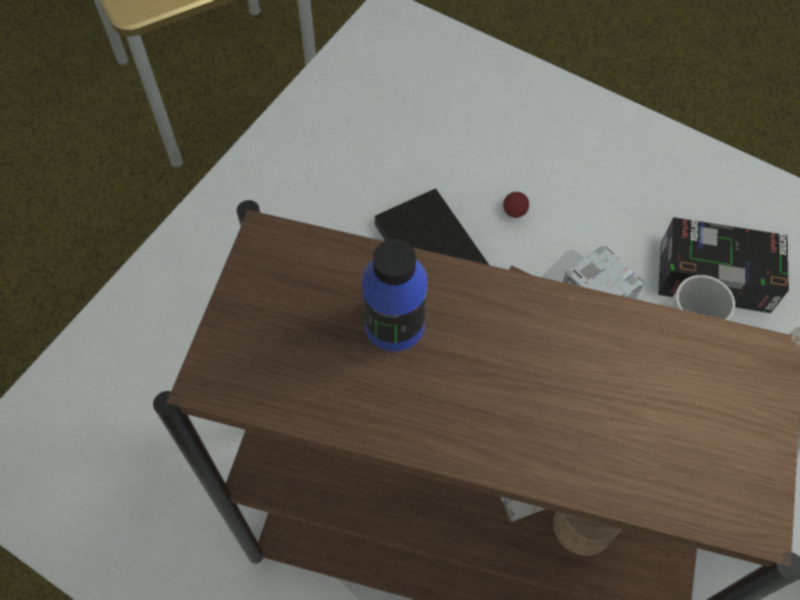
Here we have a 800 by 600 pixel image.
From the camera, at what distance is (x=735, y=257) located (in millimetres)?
1244

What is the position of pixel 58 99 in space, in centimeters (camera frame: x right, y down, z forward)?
(-87.6, -51.4, 229.2)

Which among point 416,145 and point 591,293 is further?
point 416,145

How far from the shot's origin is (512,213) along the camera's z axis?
4.368 feet

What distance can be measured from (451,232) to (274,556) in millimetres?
520

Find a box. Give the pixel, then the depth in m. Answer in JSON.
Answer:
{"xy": [726, 261], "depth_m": 1.241}

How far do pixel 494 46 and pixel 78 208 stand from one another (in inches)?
44.44

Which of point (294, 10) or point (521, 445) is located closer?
point (521, 445)

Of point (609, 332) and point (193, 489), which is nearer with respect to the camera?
point (609, 332)

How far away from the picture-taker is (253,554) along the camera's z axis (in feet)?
3.499

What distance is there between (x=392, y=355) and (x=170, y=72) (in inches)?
73.36

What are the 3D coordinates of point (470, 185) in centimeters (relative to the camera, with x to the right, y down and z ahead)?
(10.9, -17.7, 138.4)

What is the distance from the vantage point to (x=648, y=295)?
4.240ft

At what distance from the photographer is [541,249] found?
1329 millimetres

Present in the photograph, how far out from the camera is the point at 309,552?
1098mm

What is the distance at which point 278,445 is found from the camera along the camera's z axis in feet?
2.987

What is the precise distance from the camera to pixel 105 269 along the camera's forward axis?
2.050 m

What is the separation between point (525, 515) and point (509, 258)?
52.6 centimetres
